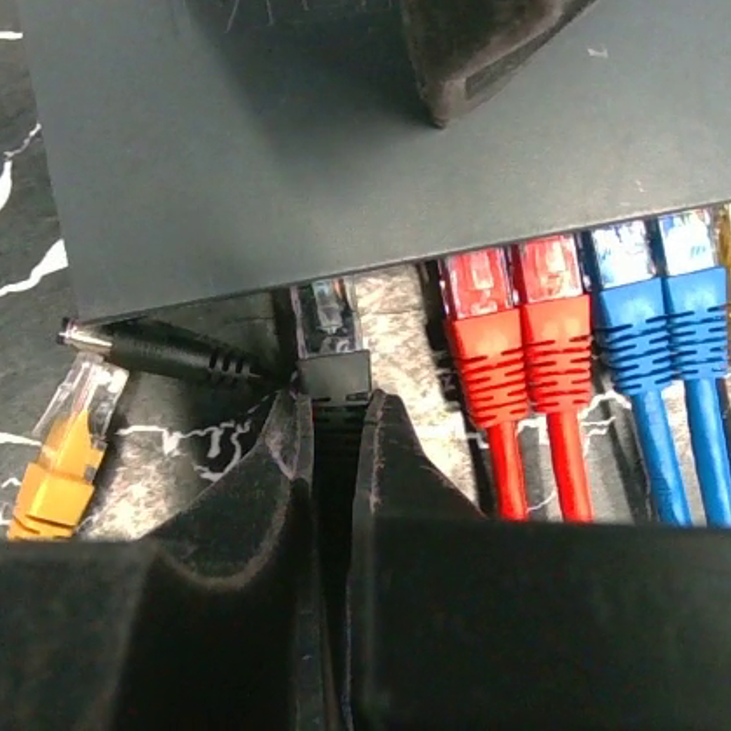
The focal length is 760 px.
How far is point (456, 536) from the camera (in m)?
0.034
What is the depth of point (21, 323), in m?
0.145
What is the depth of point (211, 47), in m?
0.125
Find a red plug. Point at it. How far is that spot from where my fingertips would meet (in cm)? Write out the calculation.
Where the fingertips would meet: pixel (346, 410), depth ≈ 14.9 cm
Red plug: pixel (546, 267), depth ≈ 14.1 cm
Forward = object depth - fingertip depth = 14.1 - 14.9 = -0.8 cm
Right of the fingertips ≈ 3.8 cm
Down from the fingertips ≈ -2.7 cm
Straight-line distance = √(forward² + right² + down²) = √((-0.8)² + 3.8² + (-2.7)²) = 4.7 cm
